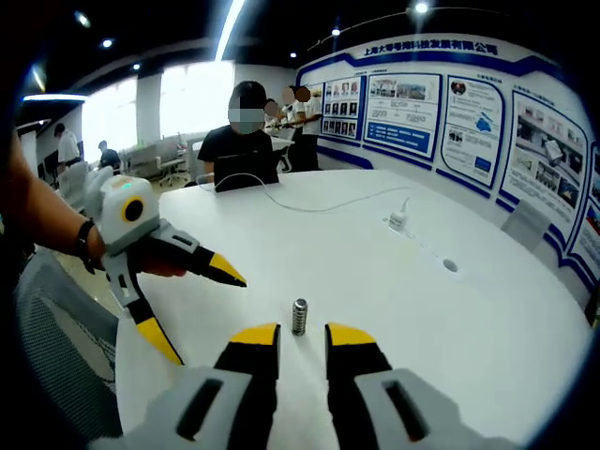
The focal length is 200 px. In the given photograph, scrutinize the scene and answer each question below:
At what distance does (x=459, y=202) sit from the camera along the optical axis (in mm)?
1583

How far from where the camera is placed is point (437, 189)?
1821mm

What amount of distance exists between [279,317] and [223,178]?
1.676 feet

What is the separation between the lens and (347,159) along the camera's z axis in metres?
3.160

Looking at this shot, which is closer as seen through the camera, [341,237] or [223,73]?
[341,237]

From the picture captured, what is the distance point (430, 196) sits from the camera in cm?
74.0

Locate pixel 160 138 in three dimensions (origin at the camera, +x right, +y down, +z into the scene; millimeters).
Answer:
(-3178, -2100, 3199)

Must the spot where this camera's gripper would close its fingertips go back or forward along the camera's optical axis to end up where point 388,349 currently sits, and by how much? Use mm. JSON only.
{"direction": "forward", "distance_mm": 68}

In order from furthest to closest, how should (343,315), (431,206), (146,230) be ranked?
(431,206) → (343,315) → (146,230)

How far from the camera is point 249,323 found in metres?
0.220

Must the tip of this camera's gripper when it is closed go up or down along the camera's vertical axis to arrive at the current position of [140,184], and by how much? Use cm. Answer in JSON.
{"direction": "up", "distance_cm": 11.0}

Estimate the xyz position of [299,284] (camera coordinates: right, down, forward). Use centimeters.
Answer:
(-0.5, 7.8, 28.7)

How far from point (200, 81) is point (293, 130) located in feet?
9.961

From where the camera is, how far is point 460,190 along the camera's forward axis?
5.058 ft

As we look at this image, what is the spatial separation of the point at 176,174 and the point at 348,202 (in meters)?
4.027

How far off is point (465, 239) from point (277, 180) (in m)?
0.657

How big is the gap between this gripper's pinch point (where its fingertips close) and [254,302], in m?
0.148

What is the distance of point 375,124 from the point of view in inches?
92.74

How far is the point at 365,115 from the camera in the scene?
2469 millimetres

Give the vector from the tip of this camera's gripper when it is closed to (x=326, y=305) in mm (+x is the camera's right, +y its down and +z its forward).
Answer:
(28, 38, 130)

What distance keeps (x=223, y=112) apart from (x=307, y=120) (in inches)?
104.26

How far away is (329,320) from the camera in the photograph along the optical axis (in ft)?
0.769

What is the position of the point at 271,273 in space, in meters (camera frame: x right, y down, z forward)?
(-0.050, 0.065, 0.305)

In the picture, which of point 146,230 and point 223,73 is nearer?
point 146,230

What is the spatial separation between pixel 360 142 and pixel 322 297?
3023 millimetres

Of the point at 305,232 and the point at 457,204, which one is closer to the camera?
the point at 305,232

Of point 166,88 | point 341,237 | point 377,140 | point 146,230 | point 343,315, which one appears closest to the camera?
point 146,230
